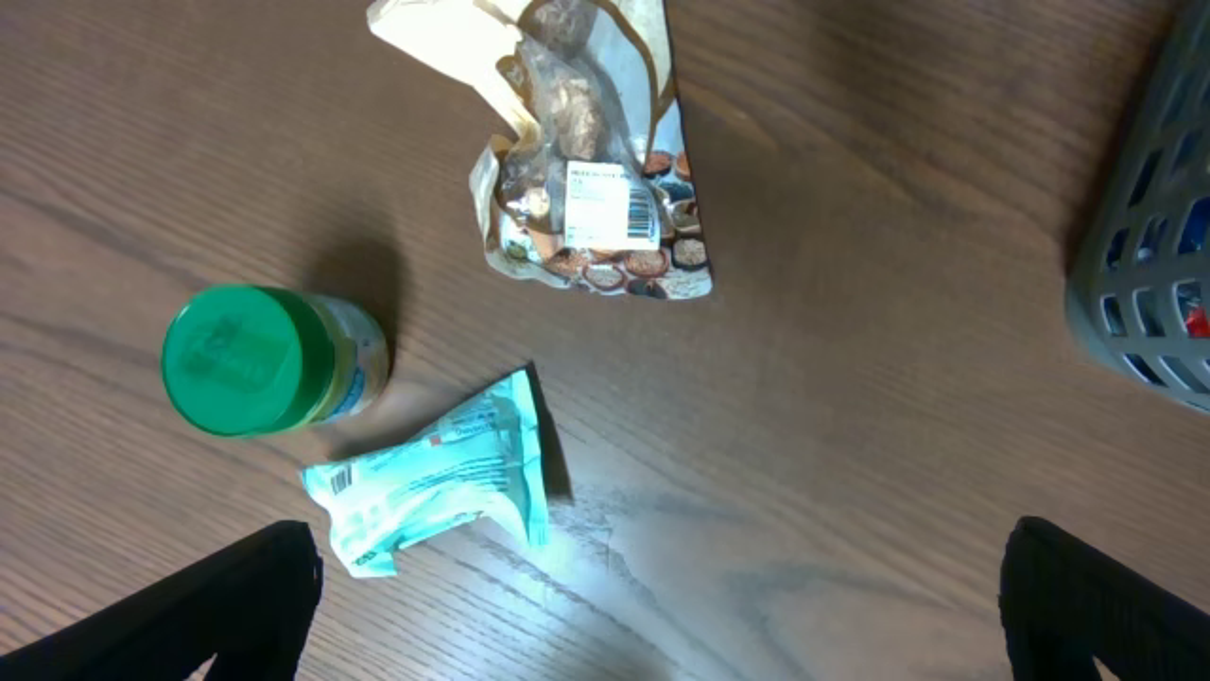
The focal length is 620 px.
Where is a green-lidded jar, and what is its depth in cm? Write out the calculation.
Location: (275, 362)
Endpoints: (275, 288), (275, 432)
Apparent span = 432 - 288 = 144 px
Actual span ≈ 6.1 cm
Depth = focal length · actual span / apparent span = 620 · 6.1 / 144 = 26.3 cm
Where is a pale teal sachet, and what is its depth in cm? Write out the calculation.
Location: (460, 473)
Endpoints: (333, 549), (539, 453)
Apparent span = √((539 - 333)² + (549 - 453)²) = 227 px
Actual span ≈ 10.8 cm
Depth = focal length · actual span / apparent span = 620 · 10.8 / 227 = 29.5 cm
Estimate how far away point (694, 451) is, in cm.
31.8
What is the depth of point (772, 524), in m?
0.313
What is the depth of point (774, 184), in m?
0.318
